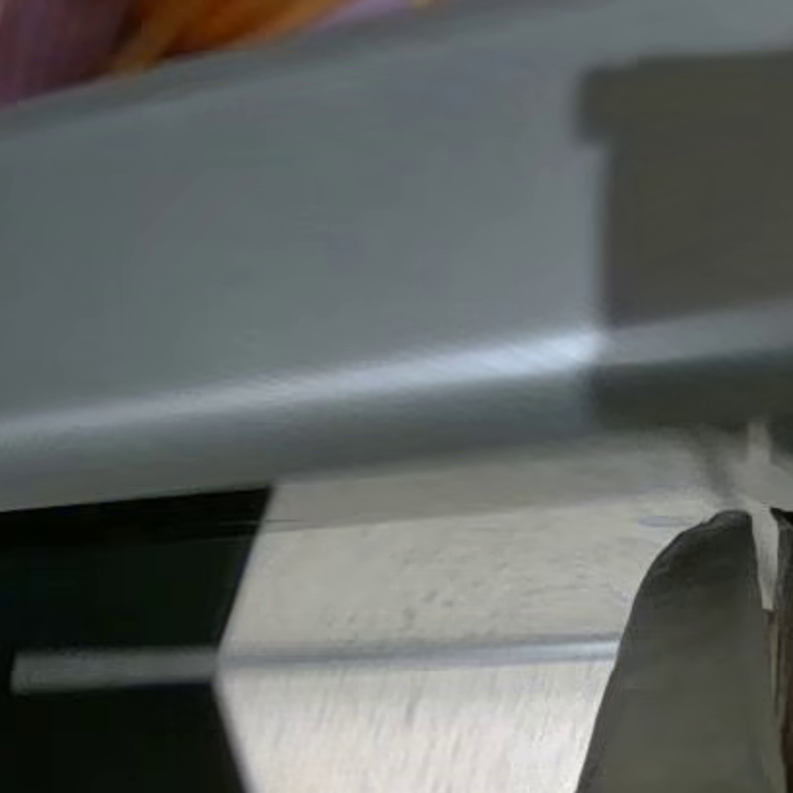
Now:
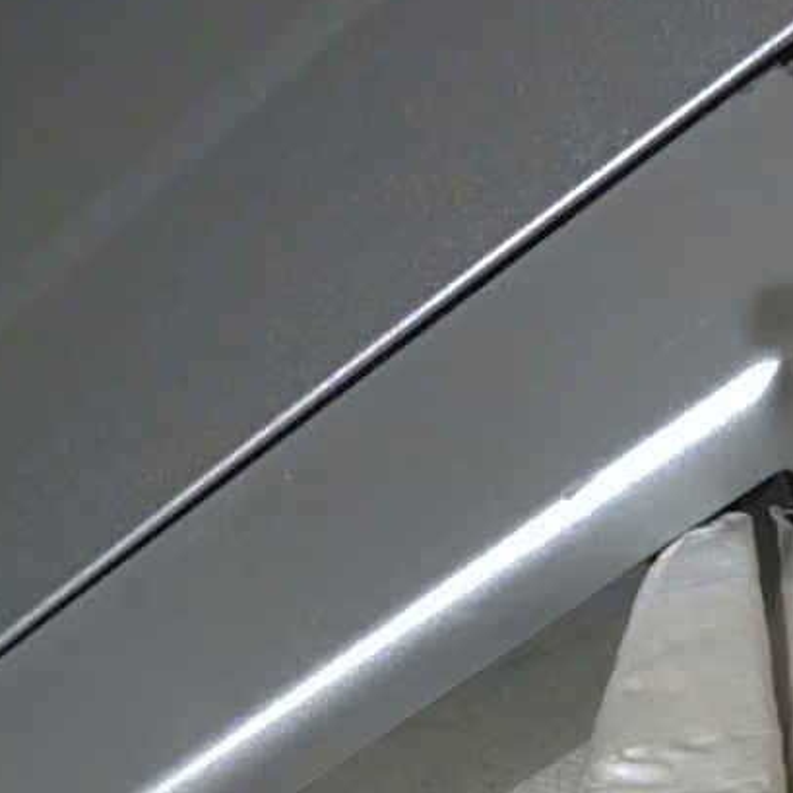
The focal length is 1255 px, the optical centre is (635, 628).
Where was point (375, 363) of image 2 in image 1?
out of view
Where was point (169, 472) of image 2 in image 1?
out of view
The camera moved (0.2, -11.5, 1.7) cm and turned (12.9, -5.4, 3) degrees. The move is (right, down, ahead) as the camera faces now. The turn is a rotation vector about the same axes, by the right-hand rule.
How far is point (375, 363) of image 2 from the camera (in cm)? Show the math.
Match in image 1: out of view, so can't triangulate
Estimated depth: about 12.4 cm
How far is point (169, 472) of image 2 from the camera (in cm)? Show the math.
Match in image 1: out of view, so can't triangulate
Estimated depth: about 13.2 cm
